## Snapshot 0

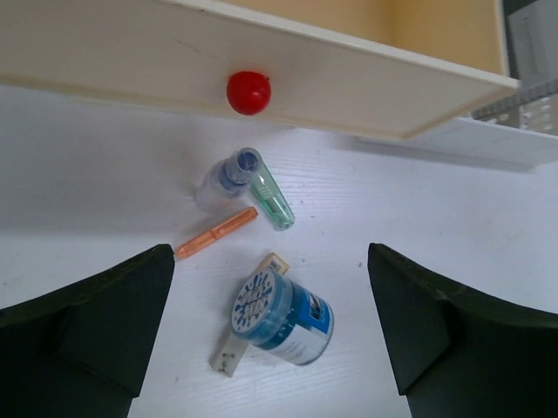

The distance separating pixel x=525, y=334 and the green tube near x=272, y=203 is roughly 12 inches.
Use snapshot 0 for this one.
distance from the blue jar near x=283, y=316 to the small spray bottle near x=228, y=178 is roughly 5 inches
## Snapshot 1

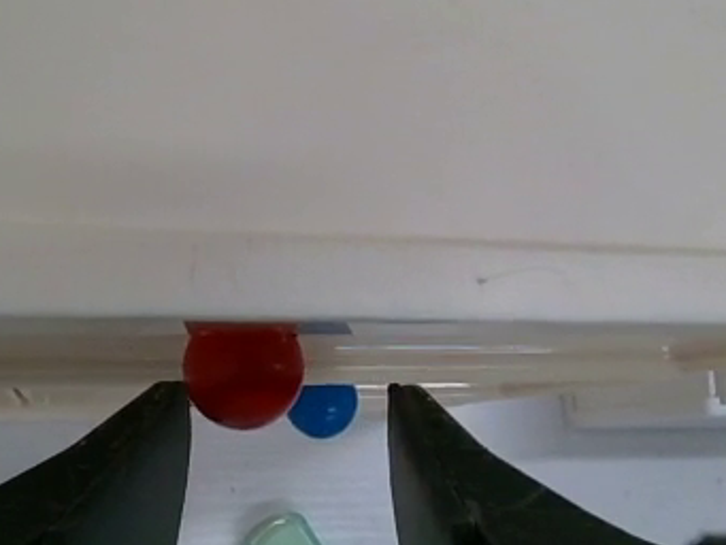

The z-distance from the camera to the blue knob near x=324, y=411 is 8 inches.
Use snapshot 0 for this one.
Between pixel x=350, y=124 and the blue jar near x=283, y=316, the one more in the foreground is pixel x=350, y=124.
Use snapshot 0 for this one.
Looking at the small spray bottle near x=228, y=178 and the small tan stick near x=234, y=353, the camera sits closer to the small spray bottle.
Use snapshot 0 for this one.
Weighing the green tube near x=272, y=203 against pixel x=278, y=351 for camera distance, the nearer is pixel x=278, y=351.
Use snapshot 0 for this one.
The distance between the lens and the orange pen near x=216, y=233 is 12 inches.
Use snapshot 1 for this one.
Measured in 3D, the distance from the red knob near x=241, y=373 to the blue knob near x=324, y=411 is 4 inches.
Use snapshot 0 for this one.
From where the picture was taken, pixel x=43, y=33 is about 4 inches away.
